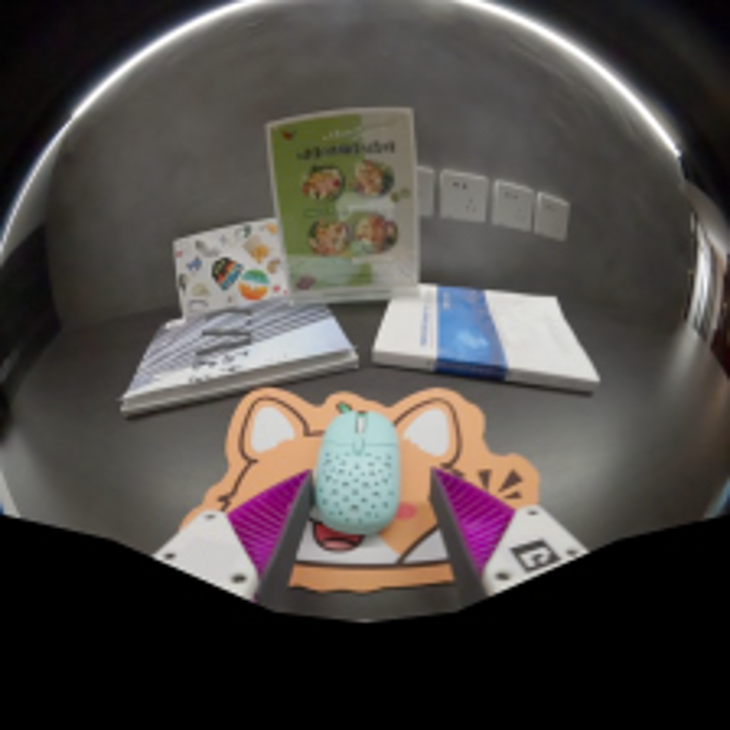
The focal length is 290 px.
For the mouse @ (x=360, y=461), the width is 54 mm.
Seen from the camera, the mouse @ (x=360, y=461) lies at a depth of 168 mm.
